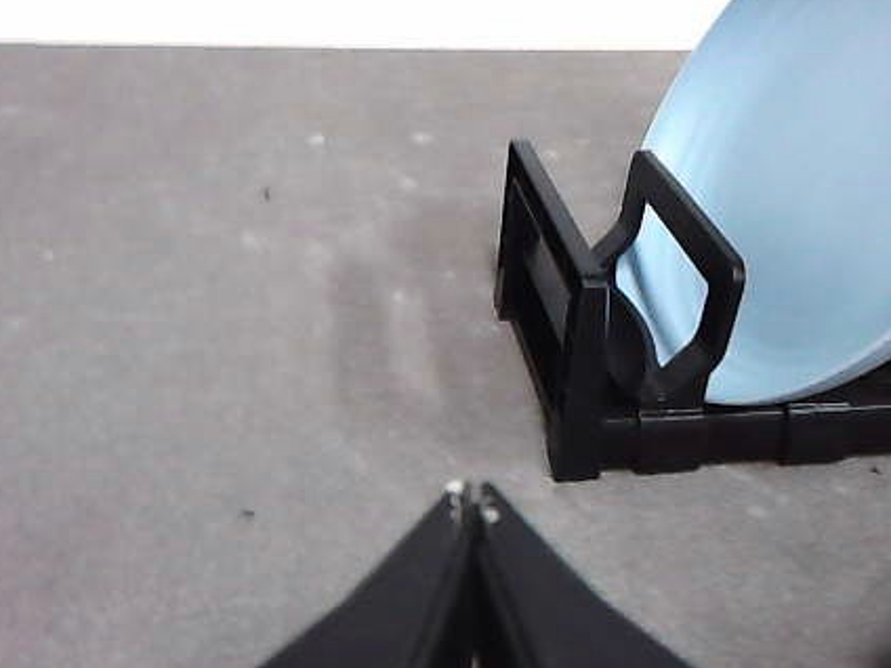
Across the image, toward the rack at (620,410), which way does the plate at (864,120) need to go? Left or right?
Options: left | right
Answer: left
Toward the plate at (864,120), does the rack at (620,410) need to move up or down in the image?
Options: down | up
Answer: up
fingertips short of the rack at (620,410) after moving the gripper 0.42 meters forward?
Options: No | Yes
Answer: No
